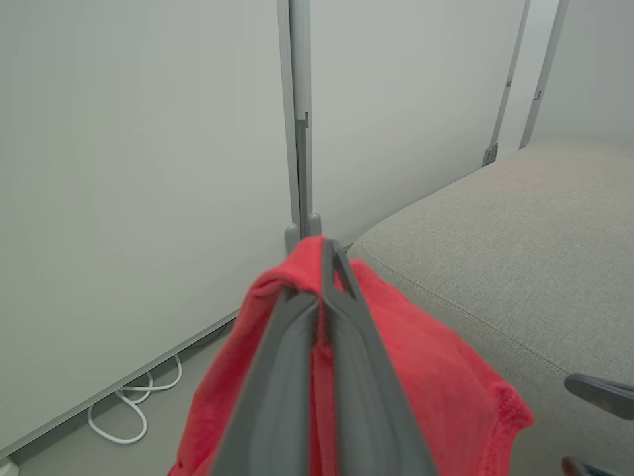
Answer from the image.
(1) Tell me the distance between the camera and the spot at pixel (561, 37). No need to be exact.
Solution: ~106 centimetres
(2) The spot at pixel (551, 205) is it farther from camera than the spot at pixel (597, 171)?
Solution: No
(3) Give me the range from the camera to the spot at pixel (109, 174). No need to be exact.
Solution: ~49 centimetres
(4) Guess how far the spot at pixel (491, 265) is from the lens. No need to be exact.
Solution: ~45 centimetres
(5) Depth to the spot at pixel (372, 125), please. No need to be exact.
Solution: ~85 centimetres
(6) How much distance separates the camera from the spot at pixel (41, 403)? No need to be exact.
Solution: ~55 centimetres
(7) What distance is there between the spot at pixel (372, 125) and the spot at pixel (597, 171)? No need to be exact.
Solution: ~53 centimetres
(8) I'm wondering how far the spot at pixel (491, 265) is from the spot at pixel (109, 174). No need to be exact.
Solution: ~58 centimetres
